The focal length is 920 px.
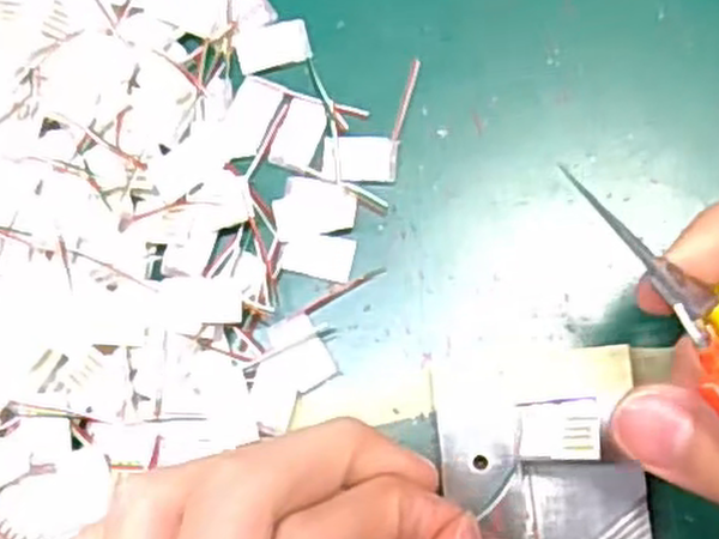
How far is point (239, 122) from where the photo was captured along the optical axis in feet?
0.85

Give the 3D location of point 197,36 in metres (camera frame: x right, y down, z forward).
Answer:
(-0.045, -0.065, 0.264)

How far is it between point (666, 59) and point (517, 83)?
0.04 meters

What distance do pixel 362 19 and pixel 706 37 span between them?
0.307ft

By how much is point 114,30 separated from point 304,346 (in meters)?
0.10

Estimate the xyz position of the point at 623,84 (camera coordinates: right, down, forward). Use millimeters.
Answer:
(72, -50, 251)

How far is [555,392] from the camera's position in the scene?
0.751ft

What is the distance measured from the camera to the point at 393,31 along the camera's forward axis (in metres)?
0.26

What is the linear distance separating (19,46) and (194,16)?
4.8 cm

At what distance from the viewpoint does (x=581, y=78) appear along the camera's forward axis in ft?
0.83

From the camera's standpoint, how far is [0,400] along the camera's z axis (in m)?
0.23

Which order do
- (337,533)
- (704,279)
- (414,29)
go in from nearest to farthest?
(337,533)
(704,279)
(414,29)

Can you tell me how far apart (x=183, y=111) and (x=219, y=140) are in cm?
1.3

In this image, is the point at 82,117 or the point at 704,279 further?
the point at 82,117

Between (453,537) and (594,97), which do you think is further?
(594,97)

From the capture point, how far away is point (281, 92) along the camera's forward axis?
26.0cm

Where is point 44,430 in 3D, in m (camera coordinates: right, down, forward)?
(-0.079, 0.041, 0.234)

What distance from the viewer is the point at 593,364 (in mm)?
230

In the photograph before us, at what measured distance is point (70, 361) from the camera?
238 mm

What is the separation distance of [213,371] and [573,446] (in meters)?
0.10

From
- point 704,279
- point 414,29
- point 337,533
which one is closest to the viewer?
point 337,533

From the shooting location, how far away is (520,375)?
9.08 inches

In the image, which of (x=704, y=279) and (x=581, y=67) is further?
(x=581, y=67)
